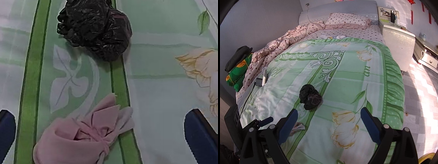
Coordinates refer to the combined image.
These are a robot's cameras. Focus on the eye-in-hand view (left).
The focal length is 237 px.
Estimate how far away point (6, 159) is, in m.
0.153
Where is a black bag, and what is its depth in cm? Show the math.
Pixel: (95, 24)
Edge pixels: (65, 4), (130, 38)
Span in the image = √((130 - 65)² + (38 - 4)²) = 73 px
Physical span ≈ 7.2 cm
Depth = focal length × physical span / span in the image = 237 × 7.2 / 73 = 23.4 cm
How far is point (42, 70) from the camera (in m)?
0.222
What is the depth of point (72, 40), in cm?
22.7
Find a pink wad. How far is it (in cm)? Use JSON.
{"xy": [84, 151], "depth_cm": 14.0}
